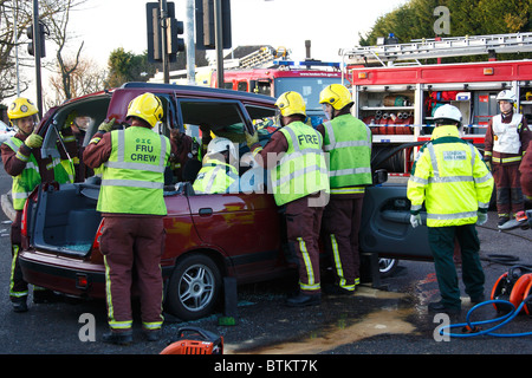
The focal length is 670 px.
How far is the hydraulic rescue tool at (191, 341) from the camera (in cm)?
385.9
